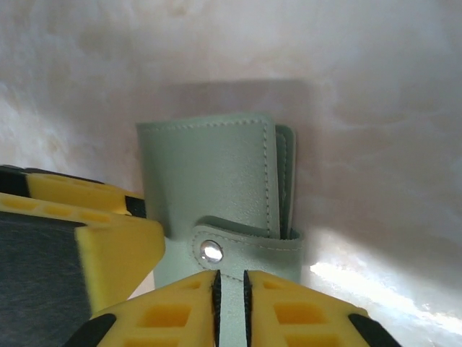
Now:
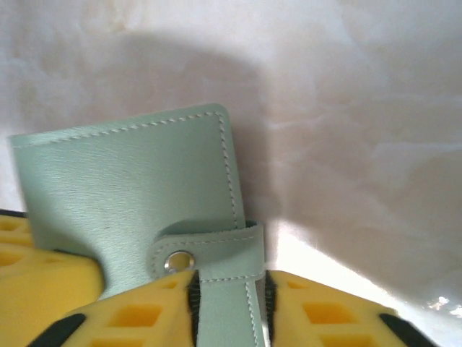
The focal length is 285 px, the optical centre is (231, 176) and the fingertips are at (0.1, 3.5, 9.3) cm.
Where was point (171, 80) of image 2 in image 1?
[233, 71]
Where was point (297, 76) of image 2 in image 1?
[379, 79]
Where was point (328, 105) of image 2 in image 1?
[410, 111]
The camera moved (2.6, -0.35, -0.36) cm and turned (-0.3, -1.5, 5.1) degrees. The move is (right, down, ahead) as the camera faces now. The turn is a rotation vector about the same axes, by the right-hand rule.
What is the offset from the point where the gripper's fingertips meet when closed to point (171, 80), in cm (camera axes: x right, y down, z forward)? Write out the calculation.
Match in image 1: (233, 71)
Lens distortion: small
Without the rotation = (233, 71) rotated by (0.3, 1.5, -5.1) degrees = (231, 69)
Disparity in x = 231 − 171 = 60 px
Pixels from centre = 231 − 231 = 0 px
Depth = (focal length × move right − pixels from centre × move ahead) / disparity = (285 × 2.6 − 0 × (-0.36)) / 60 = (741 − 0) / 60 = 741 / 60 = 12.3 cm
Right of the camera = (x − centre x) × depth / focal length = (171 − 231) × 12.3 / 285 = -2.6 cm
Down from the camera = (y − centre y) × depth / focal length = (80 − 176) × 12.3 / 285 = -4.1 cm
Offset = (right, down, depth) − fingertips = (-2.6, -4.1, 12.3) − (0.1, 3.5, 9.3) = (-2.7, -7.6, 3.0) cm
Between the fingers? no
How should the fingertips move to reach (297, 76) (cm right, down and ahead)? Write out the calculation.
Match in image 1: (379, 79)
Lens distortion: small
Without the rotation = (379, 79) rotated by (0.3, 1.5, -5.1) degrees = (379, 63)
Disparity in x = 379 − 297 = 82 px
Pixels from centre = 379 − 231 = 148 px
Depth = (focal length × move right − pixels from centre × move ahead) / disparity = (285 × 2.6 − 148 × (-0.36)) / 82 = (741 − (-53.28)) / 82 = 794.28 / 82 = 9.7 cm
Right of the camera = (x − centre x) × depth / focal length = (297 − 231) × 9.7 / 285 = 2.2 cm
Down from the camera = (y − centre y) × depth / focal length = (76 − 176) × 9.7 / 285 = -3.4 cm
Offset = (right, down, depth) − fingertips = (2.2, -3.4, 9.7) − (0.1, 3.5, 9.3) = (2.1, -6.9, 0.4) cm
Between the fingers? no
